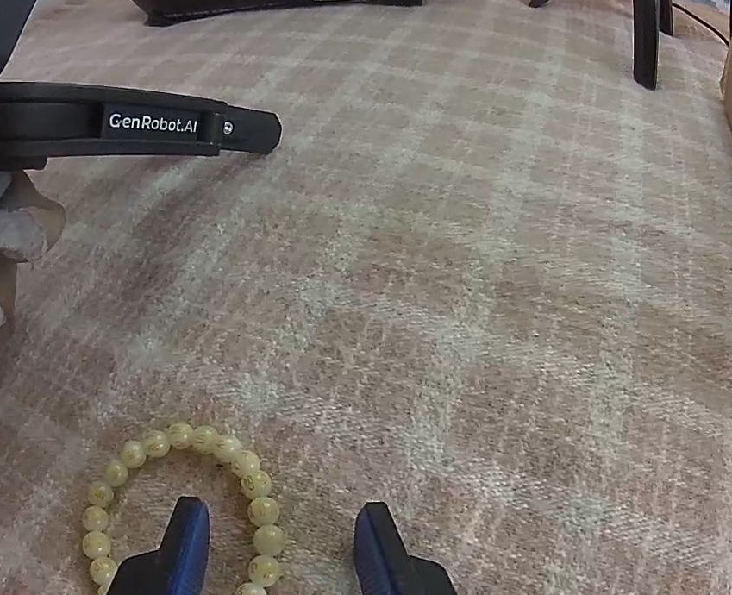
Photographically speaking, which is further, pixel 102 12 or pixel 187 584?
pixel 102 12

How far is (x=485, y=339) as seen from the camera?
0.157 m

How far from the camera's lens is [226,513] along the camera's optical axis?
0.127m

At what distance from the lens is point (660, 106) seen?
253mm

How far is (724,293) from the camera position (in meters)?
0.165

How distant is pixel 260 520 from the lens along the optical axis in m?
0.121

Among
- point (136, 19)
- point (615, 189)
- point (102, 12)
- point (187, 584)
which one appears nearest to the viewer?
point (187, 584)

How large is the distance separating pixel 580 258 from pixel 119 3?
1.669ft

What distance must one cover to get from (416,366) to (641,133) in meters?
0.180

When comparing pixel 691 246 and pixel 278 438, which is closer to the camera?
pixel 278 438

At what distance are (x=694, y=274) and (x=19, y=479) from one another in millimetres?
243

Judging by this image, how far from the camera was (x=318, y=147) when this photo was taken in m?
0.227

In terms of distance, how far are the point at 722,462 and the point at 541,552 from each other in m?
0.065

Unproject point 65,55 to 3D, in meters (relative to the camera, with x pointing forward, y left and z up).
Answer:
(0.364, 0.239, 0.216)

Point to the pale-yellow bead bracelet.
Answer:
[267, 541]

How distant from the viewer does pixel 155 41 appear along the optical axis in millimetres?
344

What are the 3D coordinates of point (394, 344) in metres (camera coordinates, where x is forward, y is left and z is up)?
(0.157, -0.008, -0.014)

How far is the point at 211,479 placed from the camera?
0.133 m
